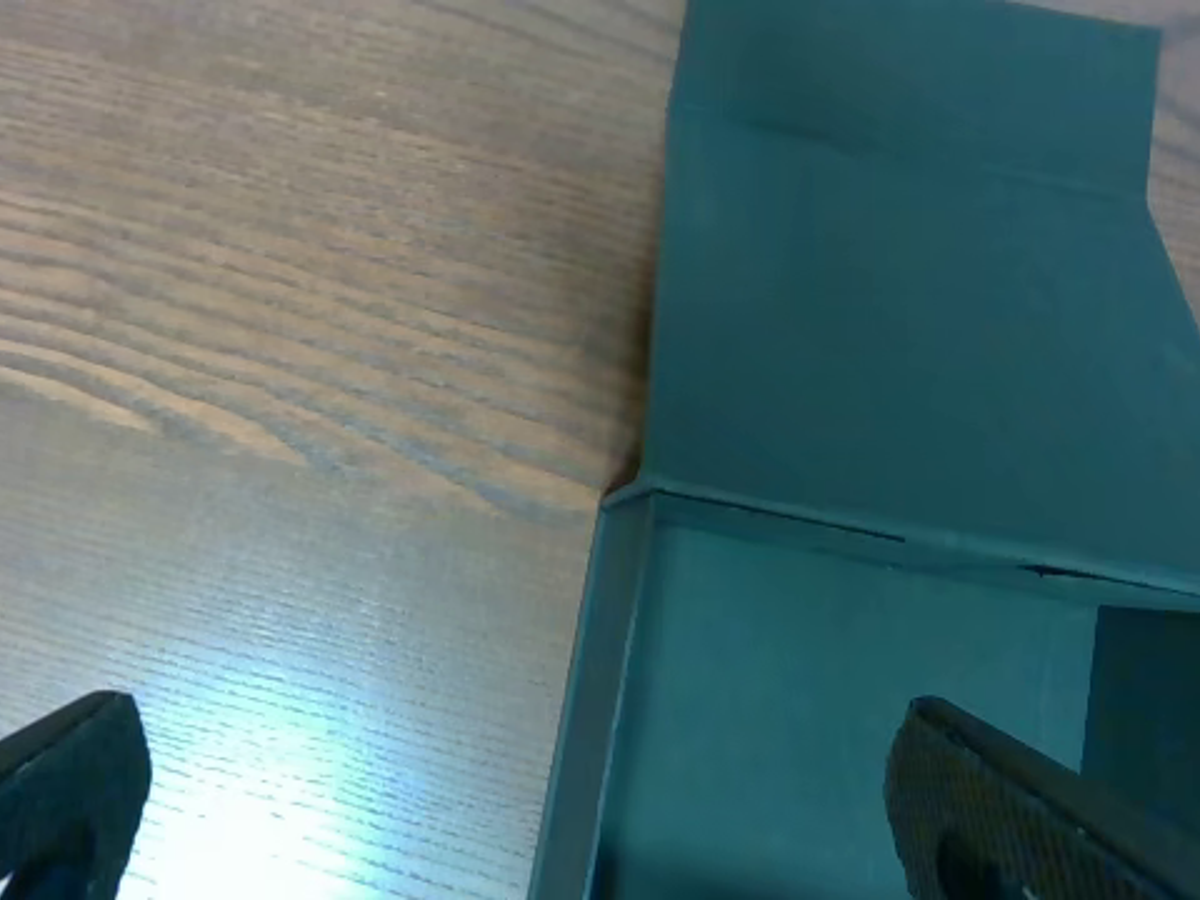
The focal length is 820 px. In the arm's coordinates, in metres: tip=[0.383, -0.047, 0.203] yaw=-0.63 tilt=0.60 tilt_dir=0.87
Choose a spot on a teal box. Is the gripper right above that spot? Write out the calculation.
Teal box: at (941, 511)
Where the gripper would land: (478, 619)
Gap right in the image: about 0.135 m
Gap up in the image: about 0.037 m
Image right, in the arm's axes = (cos(yaw), sin(yaw)) = (cos(-0.63), sin(-0.63)) = (0.808, -0.589)
Image up, in the arm's axes = (-sin(yaw), cos(yaw)) = (0.589, 0.808)
Move = gap right * image right + gap up * image up = 0.135 * (0.808, -0.589) + 0.037 * (0.589, 0.808) = (0.131, -0.050) m
New position = tip + move = (0.383, -0.047) + (0.131, -0.050) = (0.514, -0.097) m
Distance to move = sqrt(0.131^2 + (-0.050)^2) = 0.140 m
Lined up (within 0.02 m)? 0.140 >= 0.02, so no
